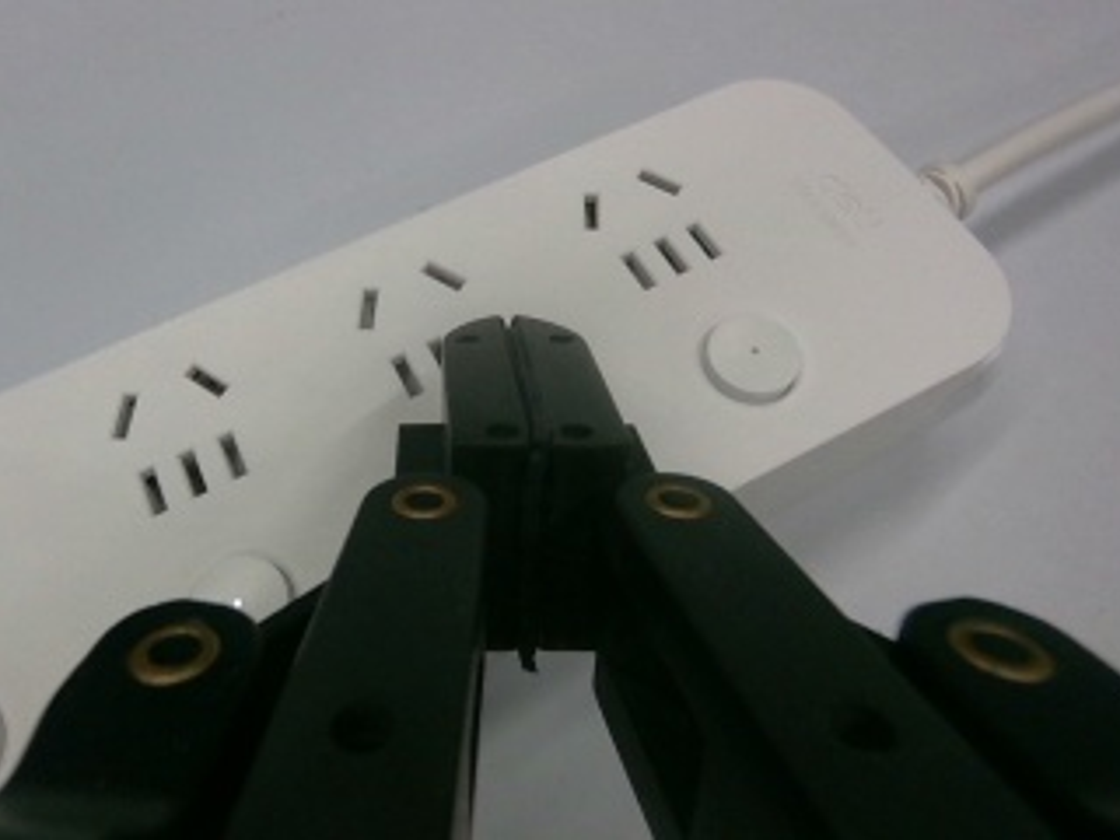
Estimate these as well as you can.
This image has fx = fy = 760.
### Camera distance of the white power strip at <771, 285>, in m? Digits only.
0.125

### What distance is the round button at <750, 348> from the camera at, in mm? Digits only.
118

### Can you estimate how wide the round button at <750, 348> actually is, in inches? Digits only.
0.6

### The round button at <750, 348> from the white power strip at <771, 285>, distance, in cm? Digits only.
1.4

